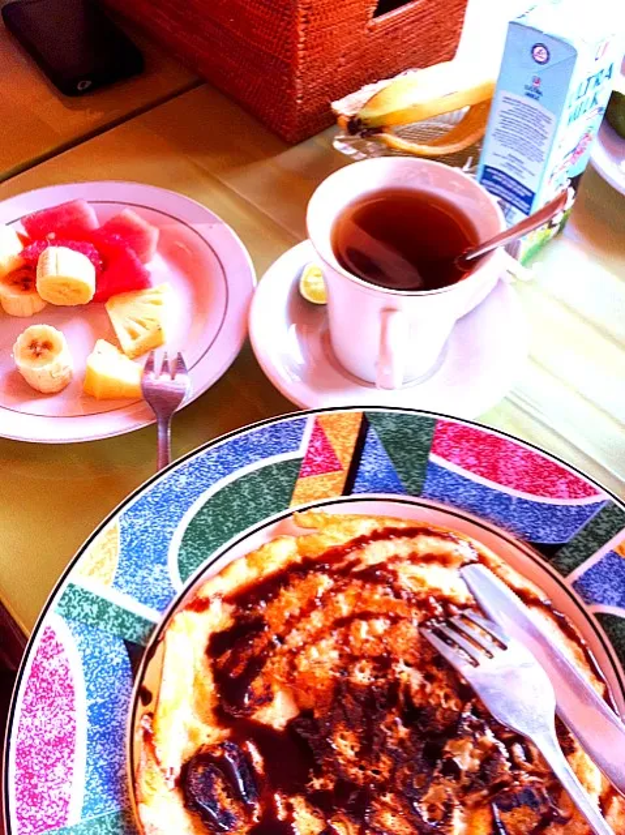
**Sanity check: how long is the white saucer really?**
0.146 metres.

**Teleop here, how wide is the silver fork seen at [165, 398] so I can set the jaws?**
0.020 metres.

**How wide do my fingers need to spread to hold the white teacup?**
0.090 metres.

